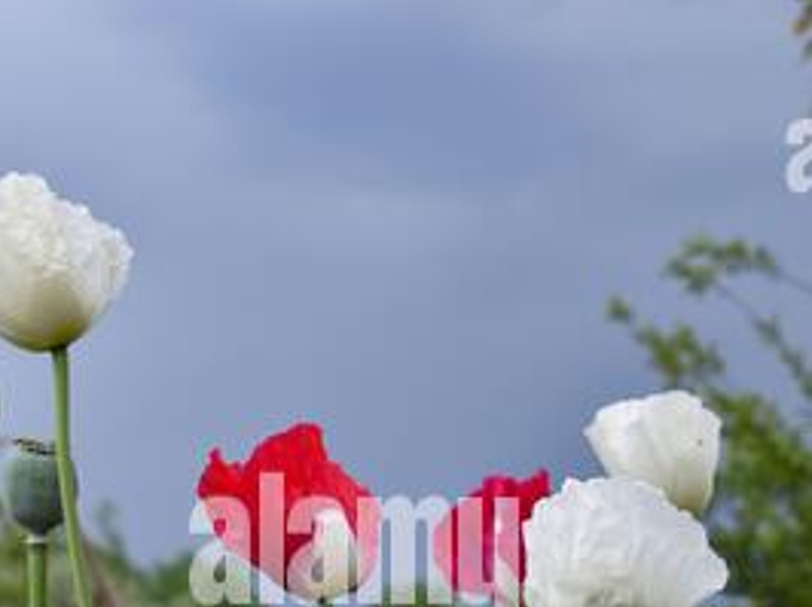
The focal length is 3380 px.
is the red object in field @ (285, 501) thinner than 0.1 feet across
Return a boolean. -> False
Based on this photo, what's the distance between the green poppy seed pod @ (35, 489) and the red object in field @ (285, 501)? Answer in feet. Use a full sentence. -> Measured in 3D, the distance from the green poppy seed pod @ (35, 489) to the red object in field @ (285, 501) is 0.4 feet.
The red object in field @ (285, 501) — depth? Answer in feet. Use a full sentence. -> From the look of it, the red object in field @ (285, 501) is 5.3 feet from the camera.
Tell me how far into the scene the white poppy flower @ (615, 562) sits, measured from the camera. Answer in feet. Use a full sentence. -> The white poppy flower @ (615, 562) lies at roughly 4.7 feet from the camera.
